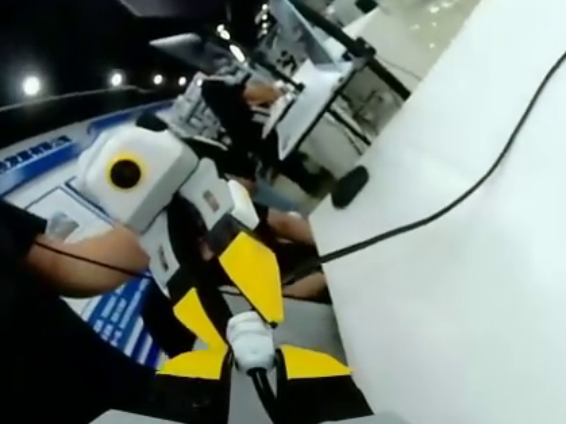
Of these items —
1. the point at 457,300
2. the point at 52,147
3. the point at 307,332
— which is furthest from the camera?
the point at 52,147

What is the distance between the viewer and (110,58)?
2.348 metres

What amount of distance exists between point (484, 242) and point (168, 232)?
308mm

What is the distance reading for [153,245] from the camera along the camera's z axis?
0.187 meters

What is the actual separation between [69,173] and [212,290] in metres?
2.231

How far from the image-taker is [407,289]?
0.316m

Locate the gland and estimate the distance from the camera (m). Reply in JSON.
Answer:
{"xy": [250, 340], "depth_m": 0.110}

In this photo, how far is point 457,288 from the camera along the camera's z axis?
255mm

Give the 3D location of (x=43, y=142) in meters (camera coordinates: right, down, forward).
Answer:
(-1.929, -0.582, 1.681)

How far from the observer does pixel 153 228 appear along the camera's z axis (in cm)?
19.4

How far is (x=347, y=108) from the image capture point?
220.9 cm

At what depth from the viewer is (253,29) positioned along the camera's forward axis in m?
4.325

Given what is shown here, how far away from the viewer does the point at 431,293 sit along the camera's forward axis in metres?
0.281

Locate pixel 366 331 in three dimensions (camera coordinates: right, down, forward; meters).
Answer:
(0.109, 0.148, 0.327)

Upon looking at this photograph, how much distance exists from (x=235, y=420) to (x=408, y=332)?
214 mm

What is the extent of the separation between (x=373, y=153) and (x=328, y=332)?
38.5 cm

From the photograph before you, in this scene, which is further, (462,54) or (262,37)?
(262,37)

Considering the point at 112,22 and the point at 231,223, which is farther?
the point at 112,22
